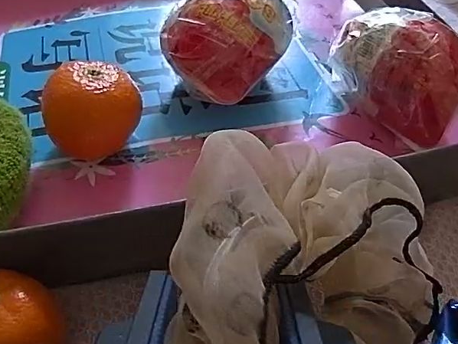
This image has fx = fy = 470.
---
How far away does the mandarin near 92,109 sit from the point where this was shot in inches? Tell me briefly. Estimated at 6.7 in.
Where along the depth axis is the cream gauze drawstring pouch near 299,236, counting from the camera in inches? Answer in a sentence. That's 4.5 in.
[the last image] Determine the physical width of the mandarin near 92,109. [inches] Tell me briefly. 1.6 in or so.
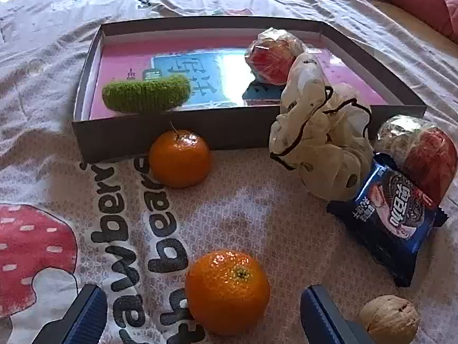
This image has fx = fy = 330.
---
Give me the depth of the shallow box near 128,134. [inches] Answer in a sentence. It's about 8.3 in away.
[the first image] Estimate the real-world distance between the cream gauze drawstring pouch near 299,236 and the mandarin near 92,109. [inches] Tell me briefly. Around 3.8 in.
